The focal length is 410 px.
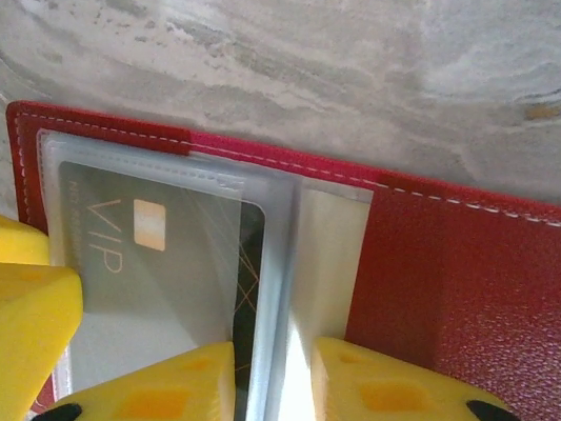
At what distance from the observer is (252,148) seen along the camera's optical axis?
8.6 centimetres

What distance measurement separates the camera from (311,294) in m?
0.089

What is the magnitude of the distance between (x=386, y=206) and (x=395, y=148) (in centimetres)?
1.1

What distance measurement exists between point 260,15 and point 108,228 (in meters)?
0.063

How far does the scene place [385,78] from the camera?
74 mm

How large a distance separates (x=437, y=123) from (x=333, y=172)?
21mm

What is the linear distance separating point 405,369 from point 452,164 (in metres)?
0.038

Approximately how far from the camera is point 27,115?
0.108m

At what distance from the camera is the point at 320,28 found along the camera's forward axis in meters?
0.076

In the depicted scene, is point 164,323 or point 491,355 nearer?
point 491,355

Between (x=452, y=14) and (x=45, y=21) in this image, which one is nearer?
(x=452, y=14)

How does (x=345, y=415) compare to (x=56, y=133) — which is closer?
(x=345, y=415)

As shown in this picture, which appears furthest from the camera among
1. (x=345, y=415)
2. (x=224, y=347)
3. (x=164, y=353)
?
(x=164, y=353)

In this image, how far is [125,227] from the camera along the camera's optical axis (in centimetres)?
10.1

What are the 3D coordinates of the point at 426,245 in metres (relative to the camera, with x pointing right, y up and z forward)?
(0.027, -0.007, 0.077)

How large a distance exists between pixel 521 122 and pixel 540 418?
5.5 centimetres

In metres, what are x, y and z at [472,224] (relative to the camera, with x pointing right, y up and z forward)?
(0.034, -0.002, 0.073)

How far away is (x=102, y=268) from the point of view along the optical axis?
108mm

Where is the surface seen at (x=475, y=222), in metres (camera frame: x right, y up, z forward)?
(0.034, -0.002, 0.073)

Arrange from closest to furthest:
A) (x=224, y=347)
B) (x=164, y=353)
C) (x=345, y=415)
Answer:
(x=345, y=415) → (x=224, y=347) → (x=164, y=353)

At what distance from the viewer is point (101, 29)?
0.311 ft

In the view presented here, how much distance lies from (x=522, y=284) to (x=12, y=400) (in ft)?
0.328

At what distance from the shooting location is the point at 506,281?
0.073 meters
